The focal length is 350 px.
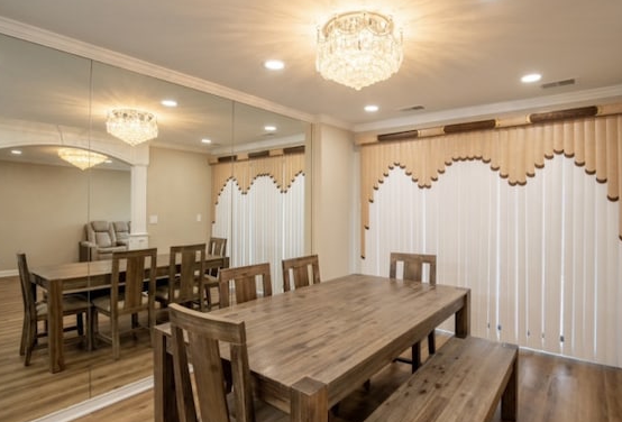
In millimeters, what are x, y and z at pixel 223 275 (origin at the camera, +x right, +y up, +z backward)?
(-609, -457, -2499)

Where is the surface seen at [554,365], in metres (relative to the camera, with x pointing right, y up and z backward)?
(2.25, -1.43, -3.10)

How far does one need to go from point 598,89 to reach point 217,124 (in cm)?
363

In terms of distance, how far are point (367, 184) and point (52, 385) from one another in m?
3.70

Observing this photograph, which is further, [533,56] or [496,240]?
[496,240]

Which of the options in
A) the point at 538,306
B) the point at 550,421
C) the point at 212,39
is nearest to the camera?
the point at 550,421

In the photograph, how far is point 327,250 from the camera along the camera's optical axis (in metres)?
4.41

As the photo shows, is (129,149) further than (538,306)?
No

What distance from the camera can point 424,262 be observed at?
10.9 ft

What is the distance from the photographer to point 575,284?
3224mm

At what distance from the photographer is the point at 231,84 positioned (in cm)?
326

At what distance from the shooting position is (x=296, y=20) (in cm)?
210

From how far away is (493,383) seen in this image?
1.85 metres

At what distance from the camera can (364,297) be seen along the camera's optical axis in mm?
2639

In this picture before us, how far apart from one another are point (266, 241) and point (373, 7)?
278 cm

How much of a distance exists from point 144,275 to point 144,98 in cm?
146

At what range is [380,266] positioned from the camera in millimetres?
4590

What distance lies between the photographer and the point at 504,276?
11.9 ft

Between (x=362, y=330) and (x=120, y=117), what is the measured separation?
7.92 ft

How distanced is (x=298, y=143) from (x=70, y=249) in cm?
260

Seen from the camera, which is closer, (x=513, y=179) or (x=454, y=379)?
(x=454, y=379)

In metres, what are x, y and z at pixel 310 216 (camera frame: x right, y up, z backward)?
(0.00, -0.06, -4.35)

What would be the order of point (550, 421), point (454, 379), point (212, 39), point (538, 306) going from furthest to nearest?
point (538, 306) → point (212, 39) → point (454, 379) → point (550, 421)
